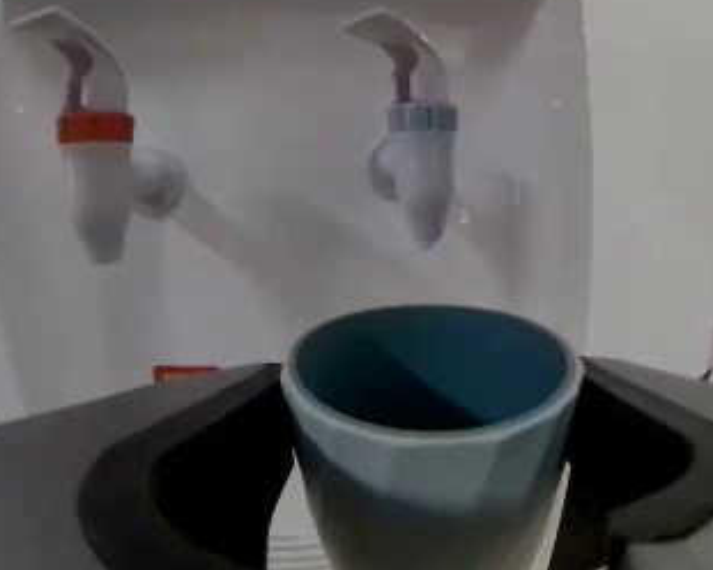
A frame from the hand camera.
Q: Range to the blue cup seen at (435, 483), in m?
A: The camera is 0.073 metres from the blue cup seen at (435, 483).
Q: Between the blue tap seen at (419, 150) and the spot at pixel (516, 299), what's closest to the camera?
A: That would be the blue tap seen at (419, 150).
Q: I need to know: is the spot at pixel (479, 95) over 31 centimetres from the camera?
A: no
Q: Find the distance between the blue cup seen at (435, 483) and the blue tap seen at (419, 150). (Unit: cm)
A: I get 9.2 centimetres.
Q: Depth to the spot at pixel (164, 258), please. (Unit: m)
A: It's 0.157 metres away.
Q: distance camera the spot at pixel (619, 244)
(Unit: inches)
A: That's 19.2 inches.
